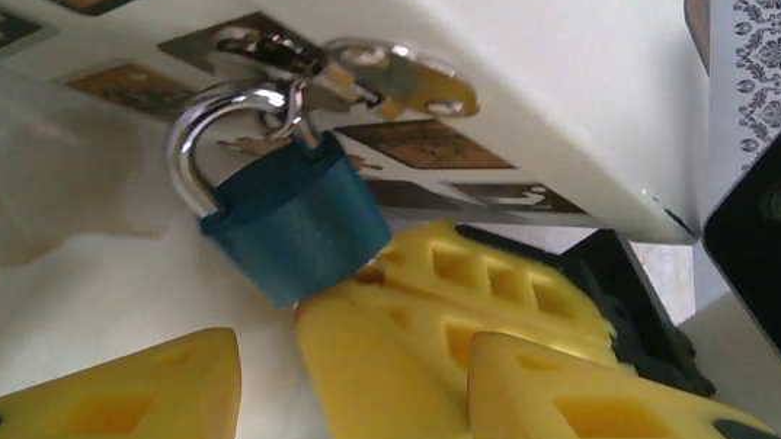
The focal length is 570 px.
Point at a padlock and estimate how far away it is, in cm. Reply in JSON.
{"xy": [295, 218], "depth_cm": 8.7}
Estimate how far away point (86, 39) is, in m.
0.082
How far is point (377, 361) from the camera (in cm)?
10.2
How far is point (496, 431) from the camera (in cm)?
7.8
